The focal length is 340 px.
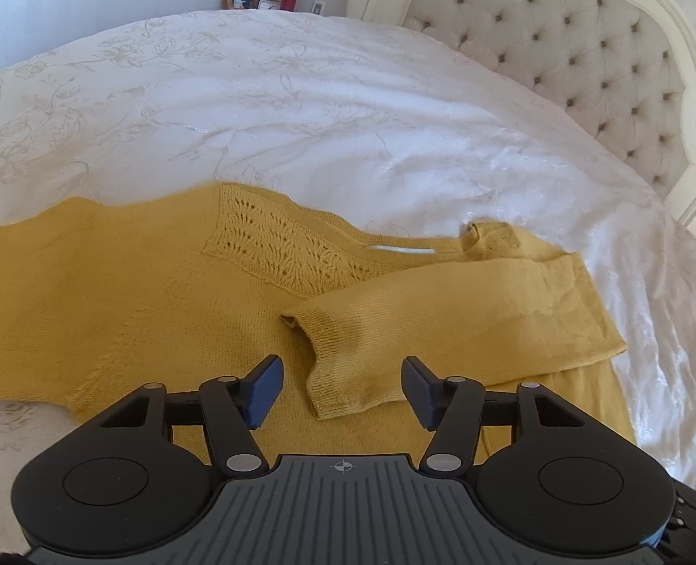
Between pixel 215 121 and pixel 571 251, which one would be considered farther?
pixel 571 251

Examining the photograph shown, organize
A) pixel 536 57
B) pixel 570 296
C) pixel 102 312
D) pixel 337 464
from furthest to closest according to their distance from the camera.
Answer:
pixel 536 57, pixel 570 296, pixel 102 312, pixel 337 464

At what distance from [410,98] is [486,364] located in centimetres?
42.8

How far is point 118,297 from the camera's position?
0.155 metres

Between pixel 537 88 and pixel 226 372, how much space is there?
4.479ft

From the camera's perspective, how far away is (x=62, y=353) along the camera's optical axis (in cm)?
12.2

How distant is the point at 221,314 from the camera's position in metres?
0.173

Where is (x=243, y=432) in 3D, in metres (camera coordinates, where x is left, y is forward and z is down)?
(0.024, 0.071, 0.035)

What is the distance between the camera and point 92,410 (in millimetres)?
113

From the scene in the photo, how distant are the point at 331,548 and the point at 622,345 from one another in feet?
1.216

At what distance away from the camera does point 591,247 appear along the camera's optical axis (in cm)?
41.1

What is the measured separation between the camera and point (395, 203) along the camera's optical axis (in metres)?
0.296

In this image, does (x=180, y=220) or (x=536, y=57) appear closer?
(x=180, y=220)

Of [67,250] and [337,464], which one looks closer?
[337,464]

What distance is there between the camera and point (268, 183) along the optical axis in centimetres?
25.9

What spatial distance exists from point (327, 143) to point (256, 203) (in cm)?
12.5

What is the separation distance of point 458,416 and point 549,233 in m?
0.398

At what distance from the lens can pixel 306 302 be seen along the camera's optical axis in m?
0.184

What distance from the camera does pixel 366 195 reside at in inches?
11.38

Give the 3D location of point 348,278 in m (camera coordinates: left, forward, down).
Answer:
(0.000, 0.220, -0.002)

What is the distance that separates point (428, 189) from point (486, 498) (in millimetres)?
315

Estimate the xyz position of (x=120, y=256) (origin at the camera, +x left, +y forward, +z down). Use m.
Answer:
(0.137, 0.169, -0.016)

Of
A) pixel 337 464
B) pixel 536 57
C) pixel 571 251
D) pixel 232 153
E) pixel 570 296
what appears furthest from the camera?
pixel 536 57
